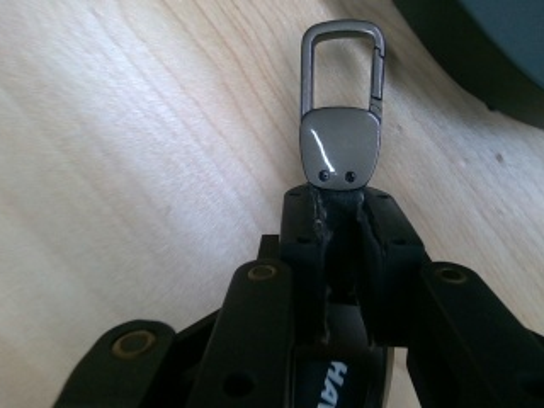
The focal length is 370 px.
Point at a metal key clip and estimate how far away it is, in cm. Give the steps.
Position in the image: (339, 131)
Endpoints: (302, 104), (380, 106)
Size in pixels = √((380 - 302)² + (106 - 104)²) = 78 px
Real size ≈ 1.7 cm
Depth = focal length · real size / size in pixels = 370 · 1.7 / 78 = 8.1 cm
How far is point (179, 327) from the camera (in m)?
0.122
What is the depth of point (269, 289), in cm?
6.7
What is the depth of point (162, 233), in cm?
11.6
